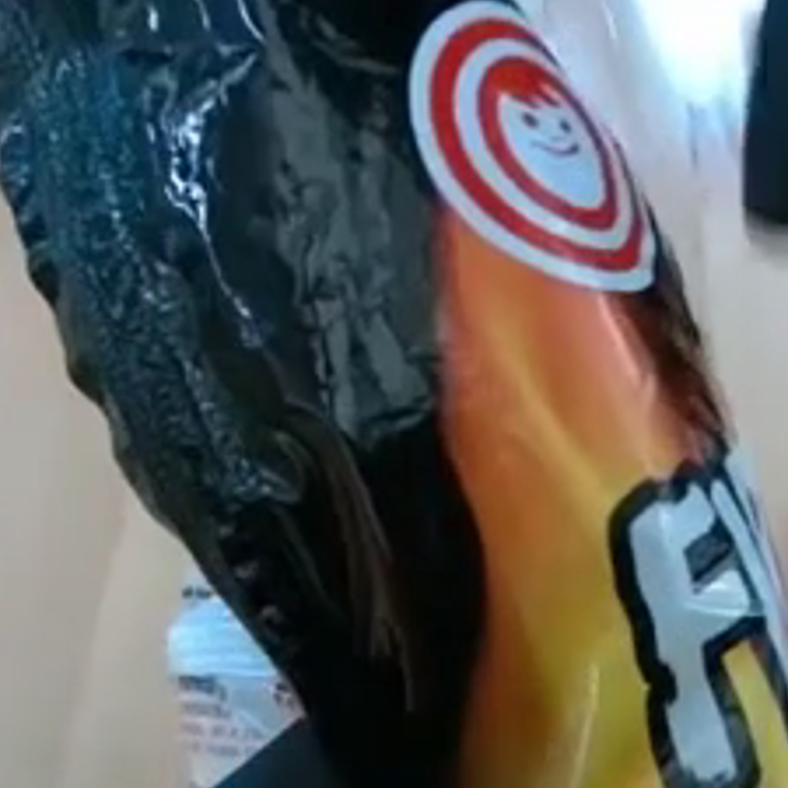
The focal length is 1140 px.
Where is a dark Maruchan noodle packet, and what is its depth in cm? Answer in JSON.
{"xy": [348, 260], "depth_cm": 7.7}
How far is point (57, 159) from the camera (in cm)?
8.2
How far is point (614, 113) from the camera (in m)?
0.349
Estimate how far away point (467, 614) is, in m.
0.077
